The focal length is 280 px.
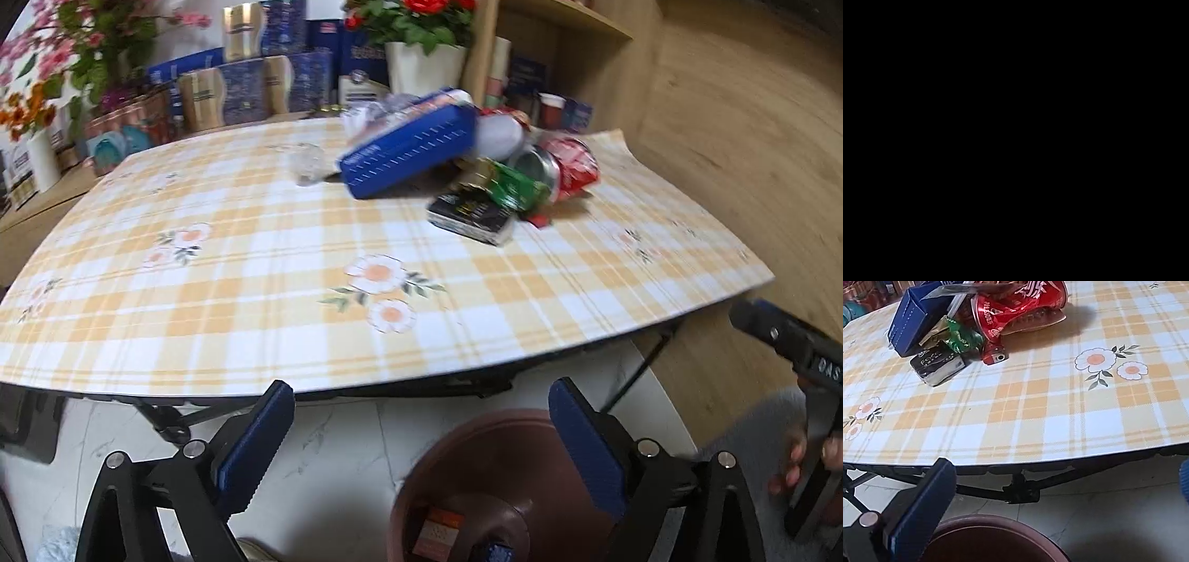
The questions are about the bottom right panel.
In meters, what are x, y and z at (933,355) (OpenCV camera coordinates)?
(-0.099, -0.074, 0.311)

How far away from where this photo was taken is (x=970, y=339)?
0.28 m

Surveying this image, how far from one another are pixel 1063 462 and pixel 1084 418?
39 mm

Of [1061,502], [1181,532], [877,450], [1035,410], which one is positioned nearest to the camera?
[1035,410]

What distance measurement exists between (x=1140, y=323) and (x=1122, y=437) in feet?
0.55

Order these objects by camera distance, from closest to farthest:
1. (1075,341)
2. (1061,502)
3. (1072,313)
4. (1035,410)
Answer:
(1035,410)
(1075,341)
(1072,313)
(1061,502)

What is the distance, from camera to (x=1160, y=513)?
1.904ft

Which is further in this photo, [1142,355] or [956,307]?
[956,307]

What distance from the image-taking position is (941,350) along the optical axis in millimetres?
312

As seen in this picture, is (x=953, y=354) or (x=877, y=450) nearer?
(x=877, y=450)

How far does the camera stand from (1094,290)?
375 mm

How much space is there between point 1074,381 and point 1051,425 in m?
0.05

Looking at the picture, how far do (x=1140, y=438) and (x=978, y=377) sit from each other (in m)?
0.17

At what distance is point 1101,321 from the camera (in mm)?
296

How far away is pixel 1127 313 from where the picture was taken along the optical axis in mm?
296

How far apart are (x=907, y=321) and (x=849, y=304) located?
0.69 m

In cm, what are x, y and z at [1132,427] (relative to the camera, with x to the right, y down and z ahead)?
(7.9, 0.5, 18.1)

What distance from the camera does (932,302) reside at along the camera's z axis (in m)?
0.30

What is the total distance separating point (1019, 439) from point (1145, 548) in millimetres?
516

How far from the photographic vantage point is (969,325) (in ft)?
0.95

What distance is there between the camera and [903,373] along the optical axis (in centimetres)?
34.6

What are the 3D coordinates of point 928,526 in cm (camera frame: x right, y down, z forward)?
(-3.2, 3.8, 9.2)

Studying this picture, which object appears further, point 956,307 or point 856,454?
point 956,307
